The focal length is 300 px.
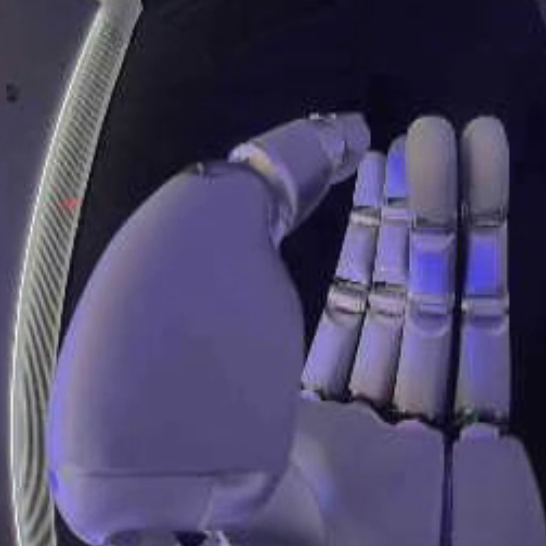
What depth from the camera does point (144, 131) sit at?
1.192m

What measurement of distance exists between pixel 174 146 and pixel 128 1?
117.9 centimetres

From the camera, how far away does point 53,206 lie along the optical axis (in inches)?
51.43

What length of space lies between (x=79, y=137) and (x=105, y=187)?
348mm

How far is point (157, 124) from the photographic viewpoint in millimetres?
1129

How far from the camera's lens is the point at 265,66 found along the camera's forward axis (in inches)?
31.62

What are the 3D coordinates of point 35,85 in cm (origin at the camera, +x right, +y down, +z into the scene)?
(-118.7, -69.1, 104.2)

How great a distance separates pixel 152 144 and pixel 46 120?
73.4 centimetres

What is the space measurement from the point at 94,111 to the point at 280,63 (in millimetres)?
1311

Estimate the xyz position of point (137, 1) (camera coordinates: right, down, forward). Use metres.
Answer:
(-0.907, -1.372, 1.437)

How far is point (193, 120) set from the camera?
97.7 centimetres

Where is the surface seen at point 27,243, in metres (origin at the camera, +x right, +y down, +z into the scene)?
(-1.254, -0.079, 1.192)

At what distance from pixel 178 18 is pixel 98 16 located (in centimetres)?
64.3

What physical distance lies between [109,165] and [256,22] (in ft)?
3.263

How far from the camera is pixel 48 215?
1289mm

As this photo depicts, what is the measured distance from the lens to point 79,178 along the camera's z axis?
1.352 m

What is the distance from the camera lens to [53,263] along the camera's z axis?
1.325 m

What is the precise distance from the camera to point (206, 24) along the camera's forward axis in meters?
1.010
